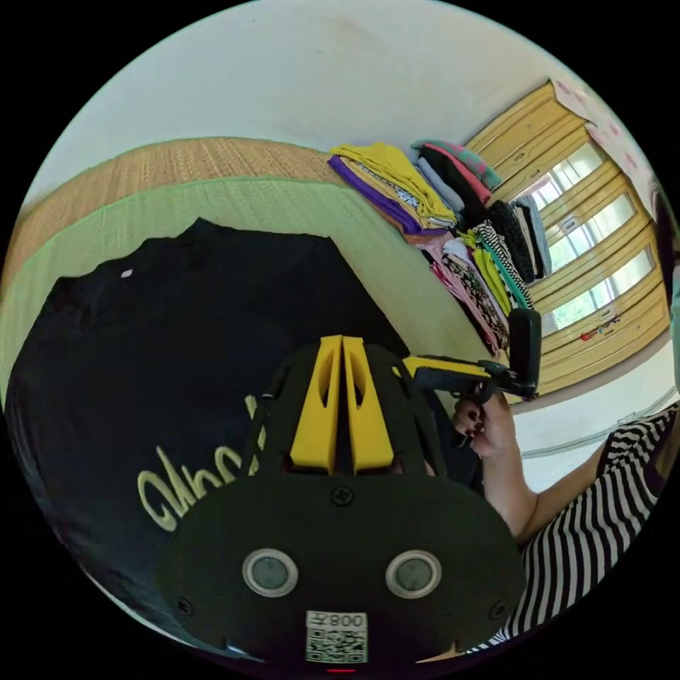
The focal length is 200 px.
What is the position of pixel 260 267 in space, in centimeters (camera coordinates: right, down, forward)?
(-10.7, -10.4, 23.6)

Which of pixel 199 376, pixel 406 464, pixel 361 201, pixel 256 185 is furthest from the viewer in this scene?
pixel 361 201

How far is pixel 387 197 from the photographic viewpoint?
0.458m

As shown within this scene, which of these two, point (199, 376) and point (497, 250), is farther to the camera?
point (497, 250)

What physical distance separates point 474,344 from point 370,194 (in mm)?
535

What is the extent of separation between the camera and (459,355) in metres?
0.441

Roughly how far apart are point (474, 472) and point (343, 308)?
39.3 cm

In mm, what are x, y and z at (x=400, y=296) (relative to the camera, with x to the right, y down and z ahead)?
(119, -103, 390)

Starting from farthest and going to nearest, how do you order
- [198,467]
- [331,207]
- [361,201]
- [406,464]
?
1. [361,201]
2. [331,207]
3. [198,467]
4. [406,464]

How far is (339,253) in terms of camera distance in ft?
1.052

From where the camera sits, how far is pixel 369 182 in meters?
0.456

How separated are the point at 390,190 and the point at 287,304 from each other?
48.8 centimetres

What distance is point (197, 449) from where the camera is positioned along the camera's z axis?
0.449 feet

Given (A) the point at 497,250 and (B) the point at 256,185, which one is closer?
(B) the point at 256,185

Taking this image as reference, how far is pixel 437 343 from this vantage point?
401 millimetres

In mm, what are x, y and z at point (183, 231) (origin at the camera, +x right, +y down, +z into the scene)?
(-220, -160, 196)

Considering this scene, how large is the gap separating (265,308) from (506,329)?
0.674 m

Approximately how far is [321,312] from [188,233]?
21.3 cm

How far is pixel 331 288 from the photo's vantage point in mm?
278

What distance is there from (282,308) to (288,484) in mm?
209

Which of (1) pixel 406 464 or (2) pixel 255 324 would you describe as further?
(2) pixel 255 324

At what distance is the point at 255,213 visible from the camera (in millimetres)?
272

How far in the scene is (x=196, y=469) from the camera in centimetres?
12.9
